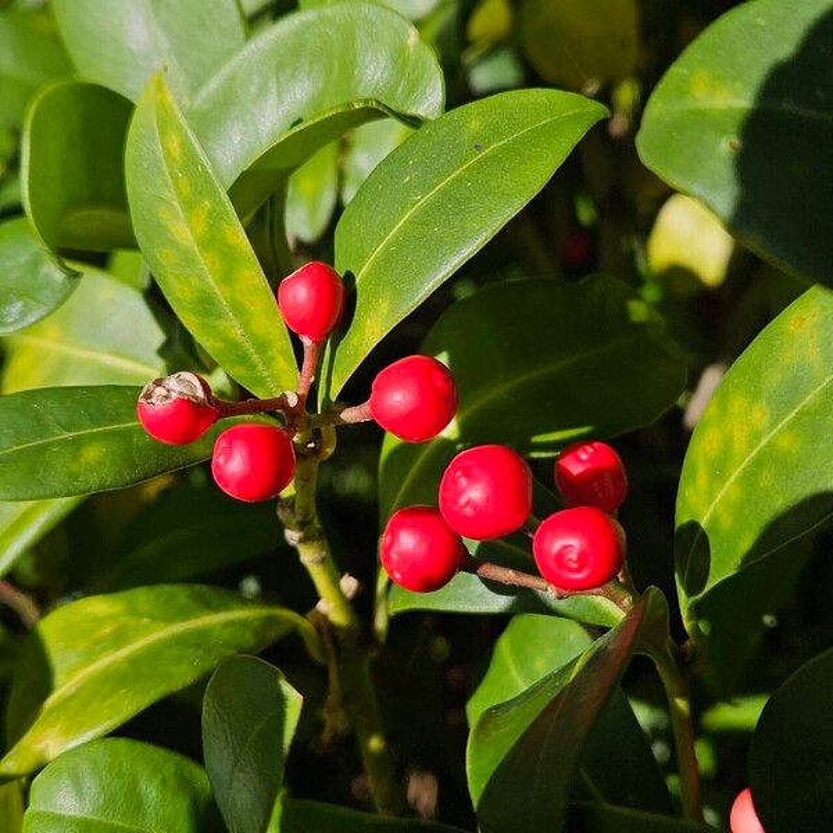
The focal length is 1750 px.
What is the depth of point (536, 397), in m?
0.19
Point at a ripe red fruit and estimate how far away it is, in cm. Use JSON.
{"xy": [486, 492], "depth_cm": 16.1}
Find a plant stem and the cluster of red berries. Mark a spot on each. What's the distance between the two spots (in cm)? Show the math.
Plant stem: at (343, 632), depth ≈ 19.3 cm
Cluster of red berries: at (270, 446), depth ≈ 16.0 cm
Difference across the image ≈ 2.2 cm
Depth difference = 19.3 − 16.0 = 3.3 cm
Total distance = √(difference across the image² + depth difference²) = √(2.2² + 3.3²) = 4.0 cm
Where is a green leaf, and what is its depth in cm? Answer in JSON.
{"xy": [203, 250], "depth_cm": 17.2}
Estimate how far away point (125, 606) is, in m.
0.19
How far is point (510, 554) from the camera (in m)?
0.19
